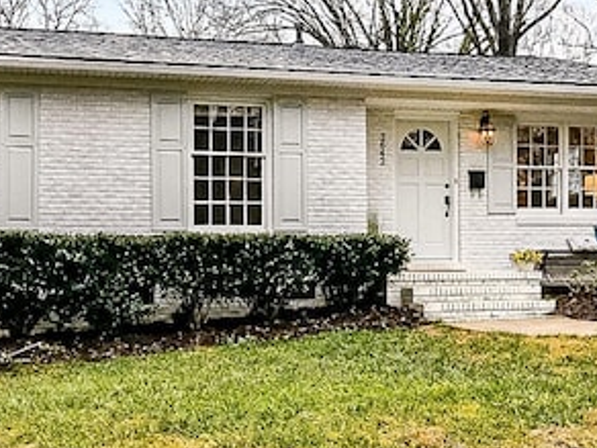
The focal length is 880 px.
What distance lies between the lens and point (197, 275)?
925 cm

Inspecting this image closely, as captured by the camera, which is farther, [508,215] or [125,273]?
[508,215]

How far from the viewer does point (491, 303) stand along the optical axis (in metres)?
10.3

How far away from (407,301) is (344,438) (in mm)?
5517

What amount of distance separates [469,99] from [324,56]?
1.99 metres

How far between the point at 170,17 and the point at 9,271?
1743 cm

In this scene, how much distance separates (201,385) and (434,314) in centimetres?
422

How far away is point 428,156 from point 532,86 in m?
1.57

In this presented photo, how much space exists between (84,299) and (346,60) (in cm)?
482

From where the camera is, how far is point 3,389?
681 cm

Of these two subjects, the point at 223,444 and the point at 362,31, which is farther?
the point at 362,31

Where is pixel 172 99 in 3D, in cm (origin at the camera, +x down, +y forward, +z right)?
(-144, 999, -145)

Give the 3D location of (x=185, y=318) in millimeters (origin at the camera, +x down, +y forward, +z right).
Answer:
(1024, 9605, -1248)

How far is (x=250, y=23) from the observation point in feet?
75.5

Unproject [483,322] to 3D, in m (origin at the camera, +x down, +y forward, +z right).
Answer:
(1.05, 9.77, 1.99)

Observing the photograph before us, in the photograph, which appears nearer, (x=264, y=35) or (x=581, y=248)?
(x=581, y=248)

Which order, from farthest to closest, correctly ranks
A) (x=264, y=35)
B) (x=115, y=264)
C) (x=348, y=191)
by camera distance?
(x=264, y=35), (x=348, y=191), (x=115, y=264)

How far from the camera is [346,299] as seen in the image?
394 inches

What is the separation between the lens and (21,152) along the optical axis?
9351 millimetres

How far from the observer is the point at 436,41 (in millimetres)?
23056

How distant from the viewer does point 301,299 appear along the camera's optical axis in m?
10.1

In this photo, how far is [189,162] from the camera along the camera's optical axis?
1009cm

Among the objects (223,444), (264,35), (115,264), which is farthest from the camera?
(264,35)
